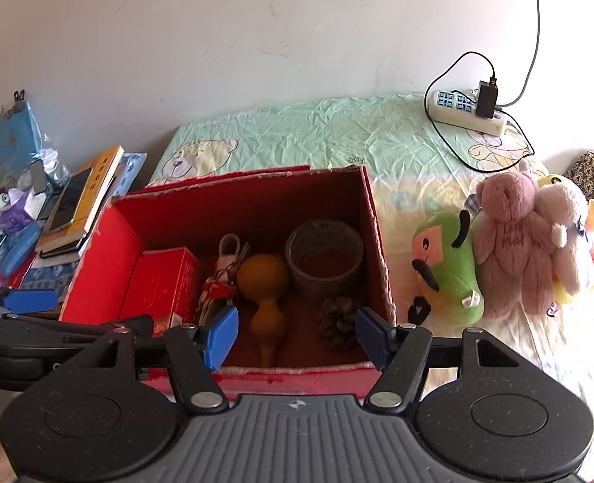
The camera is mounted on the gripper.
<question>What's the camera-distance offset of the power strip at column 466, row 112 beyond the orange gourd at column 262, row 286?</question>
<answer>18.3 cm.</answer>
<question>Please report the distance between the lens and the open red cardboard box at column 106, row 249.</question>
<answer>30.1 cm.</answer>
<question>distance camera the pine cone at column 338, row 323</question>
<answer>28.5 cm.</answer>
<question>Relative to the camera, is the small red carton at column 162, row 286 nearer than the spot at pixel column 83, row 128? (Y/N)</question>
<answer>Y.</answer>
